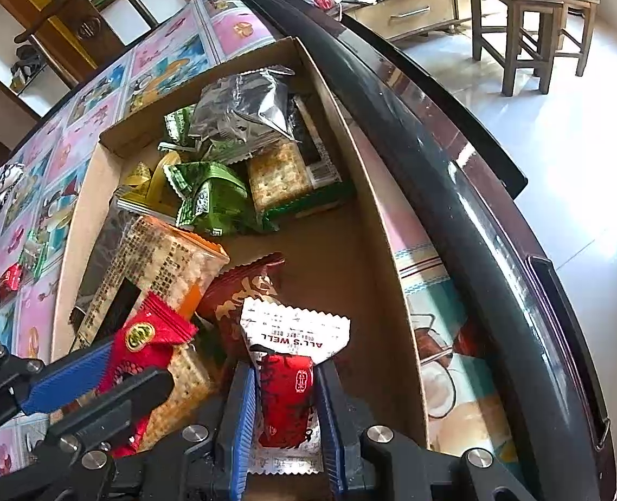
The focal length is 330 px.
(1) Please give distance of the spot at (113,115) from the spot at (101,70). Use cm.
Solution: Just about 29.2 cm.
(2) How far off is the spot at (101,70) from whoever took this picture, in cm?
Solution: Depth: 51.3 cm.
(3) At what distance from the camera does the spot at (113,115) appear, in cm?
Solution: The depth is 36.4 cm.
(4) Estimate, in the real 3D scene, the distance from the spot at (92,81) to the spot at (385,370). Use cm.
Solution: I'd say 71.2 cm.
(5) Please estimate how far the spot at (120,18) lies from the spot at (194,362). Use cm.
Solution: Close to 122.9 cm.
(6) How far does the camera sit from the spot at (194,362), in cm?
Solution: Depth: 14.4 cm.
